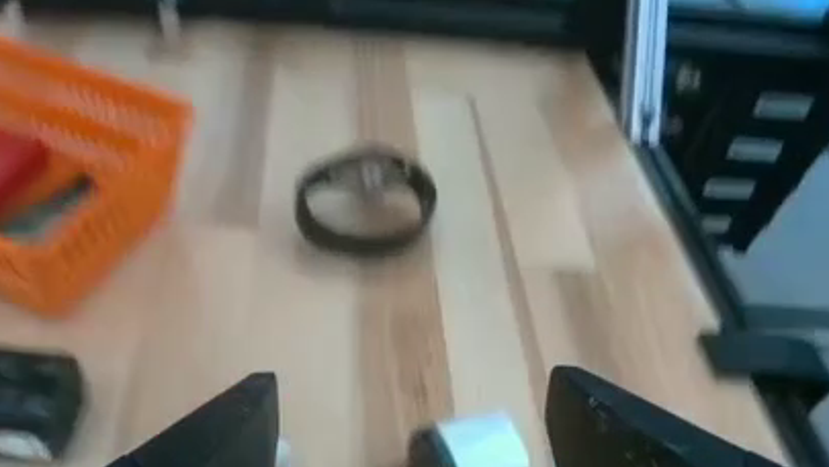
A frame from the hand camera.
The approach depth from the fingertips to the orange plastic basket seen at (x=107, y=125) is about 0.240m.
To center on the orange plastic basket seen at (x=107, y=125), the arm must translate left.
